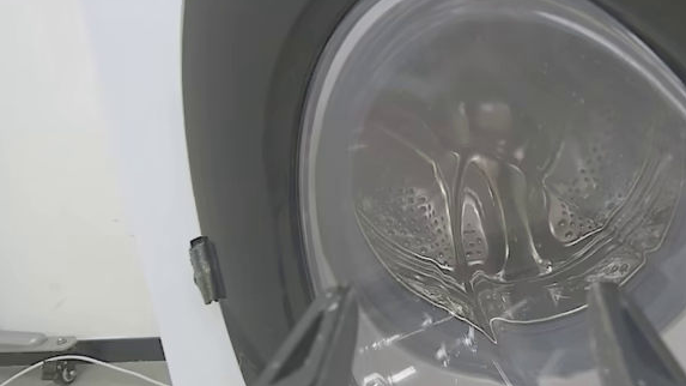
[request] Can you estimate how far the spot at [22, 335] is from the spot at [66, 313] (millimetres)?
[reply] 95
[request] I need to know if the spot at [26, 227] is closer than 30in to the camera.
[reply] no
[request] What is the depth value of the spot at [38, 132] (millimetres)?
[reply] 1116
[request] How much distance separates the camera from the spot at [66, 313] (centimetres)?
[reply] 122.3
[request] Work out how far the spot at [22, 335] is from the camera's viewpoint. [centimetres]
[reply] 123.5
